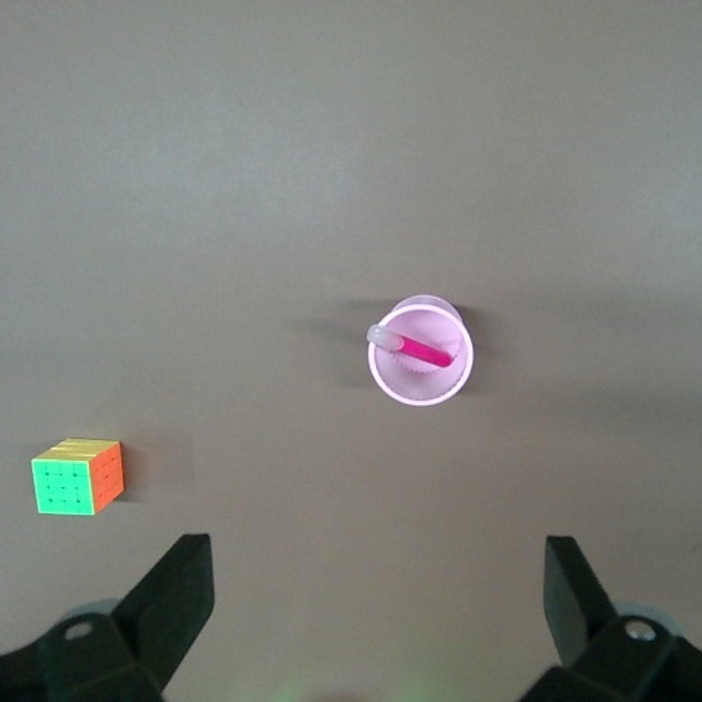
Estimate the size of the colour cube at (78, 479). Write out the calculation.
Real size ≈ 8.0 cm
Edge pixels: (78, 439), (78, 514)
Size in pixels = 514 − 439 = 75 px
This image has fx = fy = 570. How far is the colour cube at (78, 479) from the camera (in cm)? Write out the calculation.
Distance from the camera = focal length × real size ÷ size in pixels = 570 × 8.0 ÷ 75 = 60.8 cm
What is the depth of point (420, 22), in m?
0.522
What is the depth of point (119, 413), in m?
0.614
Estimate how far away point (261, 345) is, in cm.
59.2
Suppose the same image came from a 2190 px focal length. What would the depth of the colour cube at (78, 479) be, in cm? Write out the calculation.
Distance from the camera = focal length × real size ÷ size in pixels = 2190 × 8.0 ÷ 75 = 233.6 cm
